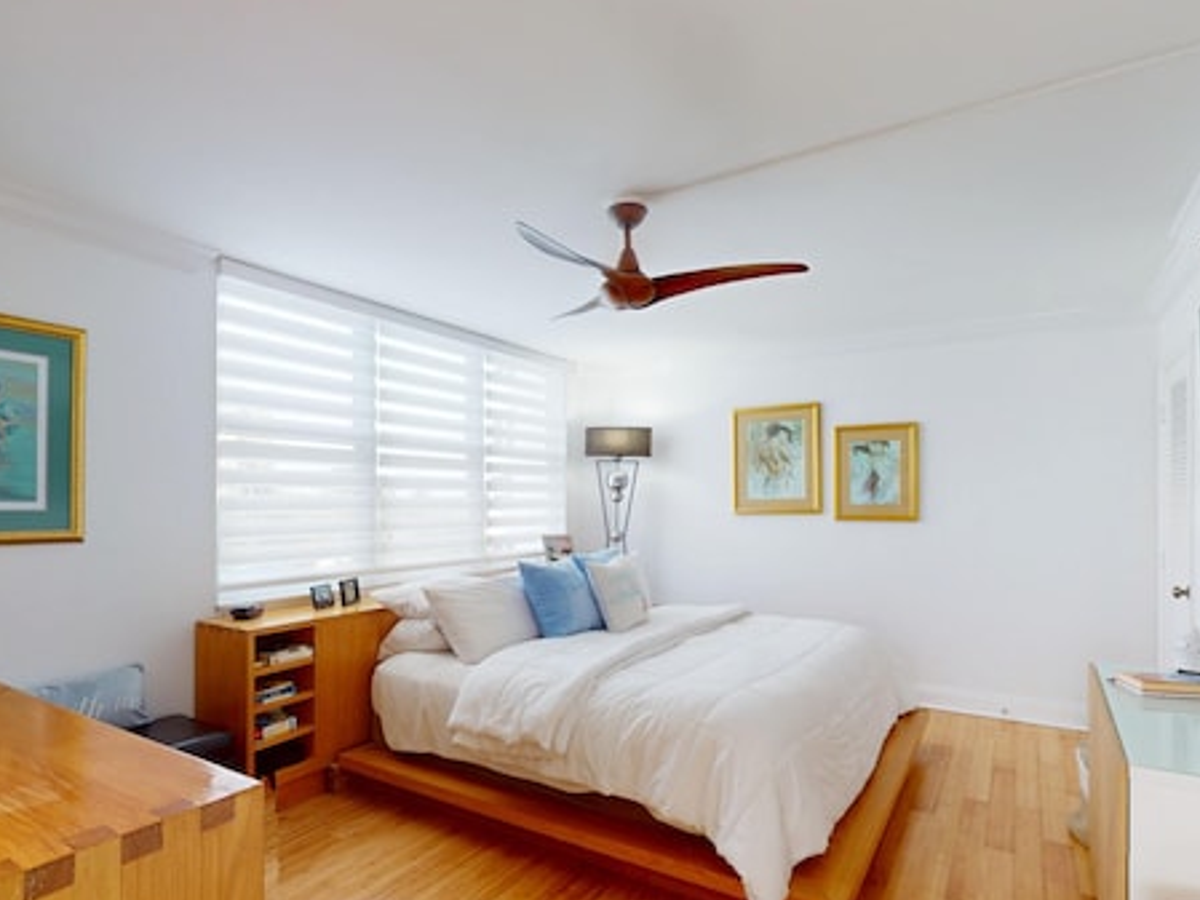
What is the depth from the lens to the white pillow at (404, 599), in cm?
335.1
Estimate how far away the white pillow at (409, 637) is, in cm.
325.4
